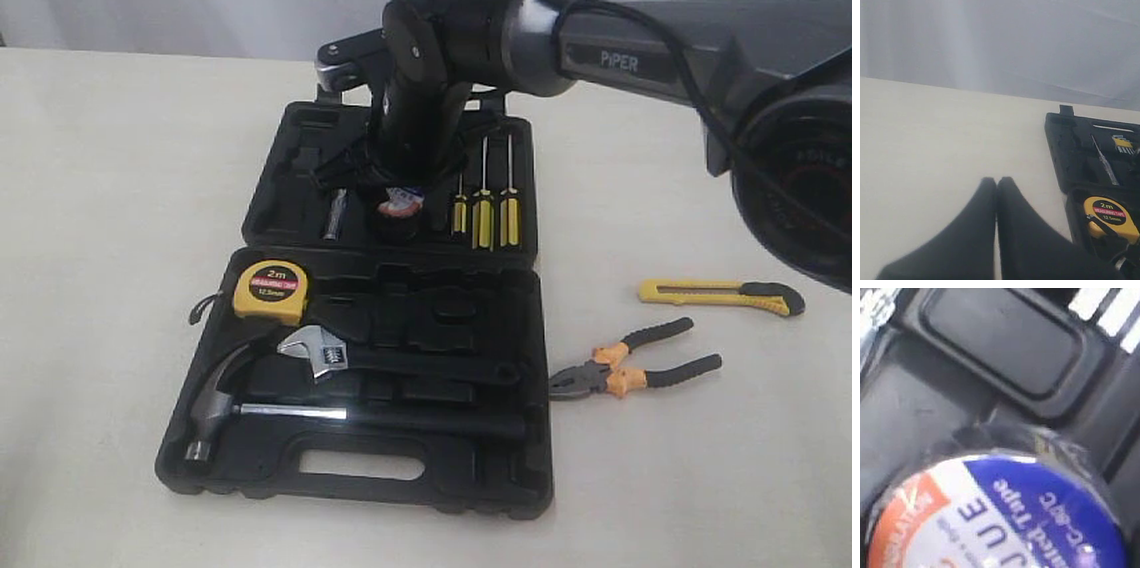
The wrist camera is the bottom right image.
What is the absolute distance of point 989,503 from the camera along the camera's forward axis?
11.4cm

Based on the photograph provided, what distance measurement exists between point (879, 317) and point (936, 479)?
0.057 metres

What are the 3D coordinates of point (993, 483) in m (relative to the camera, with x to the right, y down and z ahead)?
(-0.001, 0.010, 0.112)

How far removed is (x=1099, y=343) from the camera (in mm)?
164

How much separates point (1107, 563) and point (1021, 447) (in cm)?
2.7

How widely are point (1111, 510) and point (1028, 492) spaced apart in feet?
0.053

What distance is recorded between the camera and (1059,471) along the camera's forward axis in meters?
0.111

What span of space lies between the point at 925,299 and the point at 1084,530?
81 millimetres

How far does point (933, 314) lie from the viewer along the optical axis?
6.46 inches

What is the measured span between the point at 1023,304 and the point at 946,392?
3.5cm

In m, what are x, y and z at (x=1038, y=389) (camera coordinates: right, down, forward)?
(0.010, -0.010, 0.164)

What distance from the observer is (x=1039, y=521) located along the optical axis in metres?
0.114

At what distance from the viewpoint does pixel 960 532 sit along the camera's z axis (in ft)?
0.378

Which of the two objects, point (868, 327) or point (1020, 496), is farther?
point (868, 327)

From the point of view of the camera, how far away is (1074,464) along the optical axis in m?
0.118

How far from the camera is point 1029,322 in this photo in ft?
0.541

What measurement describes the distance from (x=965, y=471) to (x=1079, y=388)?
2.41 inches

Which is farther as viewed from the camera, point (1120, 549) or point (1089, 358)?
point (1089, 358)

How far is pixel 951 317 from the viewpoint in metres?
0.164

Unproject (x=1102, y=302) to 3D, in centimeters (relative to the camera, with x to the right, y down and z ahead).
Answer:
(2.7, -3.2, 15.9)
